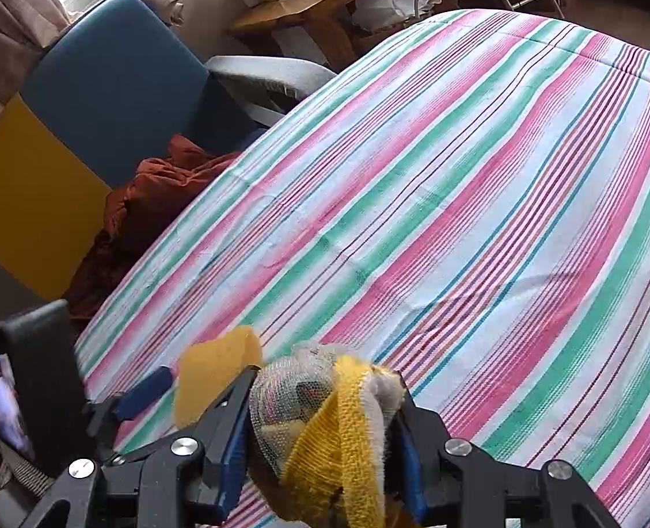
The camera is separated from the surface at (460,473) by 6.7 cm.
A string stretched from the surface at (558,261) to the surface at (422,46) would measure 31.7 cm.
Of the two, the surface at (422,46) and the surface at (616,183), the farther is the surface at (422,46).
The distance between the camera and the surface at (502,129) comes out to 24.1 cm.
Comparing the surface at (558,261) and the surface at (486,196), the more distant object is the surface at (486,196).
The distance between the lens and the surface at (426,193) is 24.3 cm.
